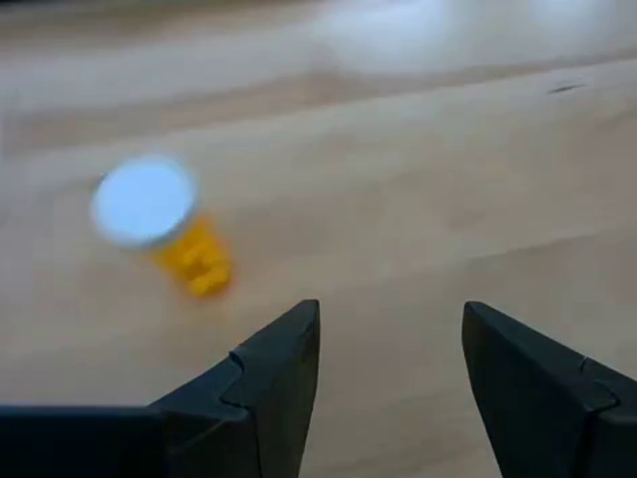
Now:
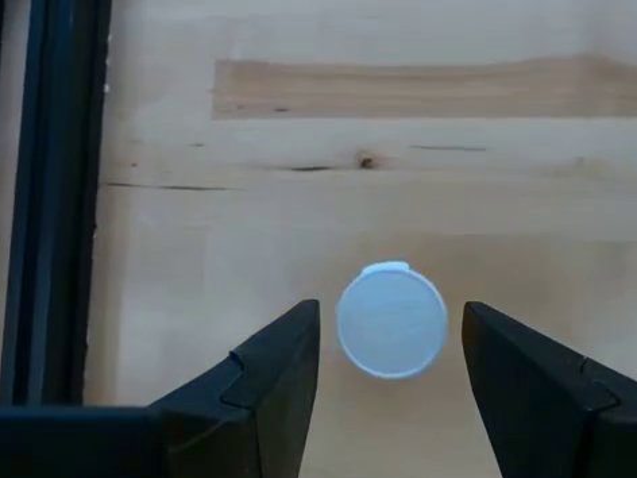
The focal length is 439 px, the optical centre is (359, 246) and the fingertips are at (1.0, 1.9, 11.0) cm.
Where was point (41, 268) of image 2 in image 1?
out of view
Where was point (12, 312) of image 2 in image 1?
out of view
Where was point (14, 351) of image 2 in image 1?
out of view
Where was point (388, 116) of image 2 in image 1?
[159, 130]
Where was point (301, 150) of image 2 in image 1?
[86, 167]
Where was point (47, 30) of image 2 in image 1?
out of view
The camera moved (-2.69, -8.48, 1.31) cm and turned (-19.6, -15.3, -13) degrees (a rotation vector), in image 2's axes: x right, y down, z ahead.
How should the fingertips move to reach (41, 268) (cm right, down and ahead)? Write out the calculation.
Same point in image 1: out of view, so can't triangulate
Depth ≈ 17.5 cm
Right of the camera ≈ -12.9 cm
Down from the camera ≈ 0.9 cm
Offset = (right, down, depth) - fingertips = (-12.9, 0.9, 17.5) - (1.0, 1.9, 11.0) = (-13.9, -1.0, 6.5) cm
Is that point where the fingertips would close? no
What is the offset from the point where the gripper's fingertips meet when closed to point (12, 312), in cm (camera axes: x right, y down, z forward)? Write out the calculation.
Same point in image 1: out of view, so can't triangulate
Depth ≈ 17.7 cm
Right of the camera ≈ -14.2 cm
Down from the camera ≈ 2.7 cm
Offset = (right, down, depth) - fingertips = (-14.2, 2.7, 17.7) - (1.0, 1.9, 11.0) = (-15.2, 0.8, 6.7) cm
Is that point where the fingertips would close? no
